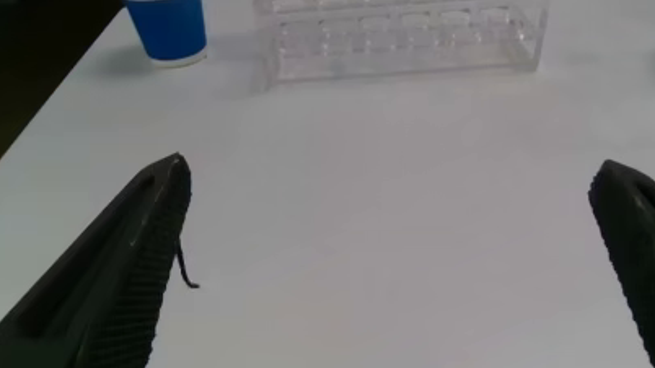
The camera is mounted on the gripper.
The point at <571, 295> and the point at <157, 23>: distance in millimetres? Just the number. 402
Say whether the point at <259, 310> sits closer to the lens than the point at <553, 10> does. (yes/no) yes
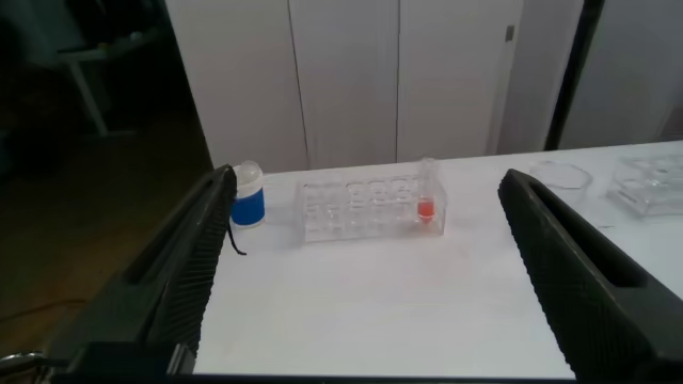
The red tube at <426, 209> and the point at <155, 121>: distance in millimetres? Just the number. 3556
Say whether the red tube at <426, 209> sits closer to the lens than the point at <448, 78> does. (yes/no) yes
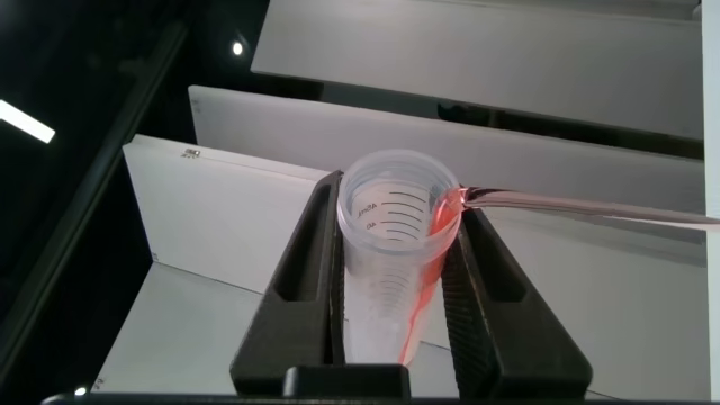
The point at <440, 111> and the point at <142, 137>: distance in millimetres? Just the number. 1020
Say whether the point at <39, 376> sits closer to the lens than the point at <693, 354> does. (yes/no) no
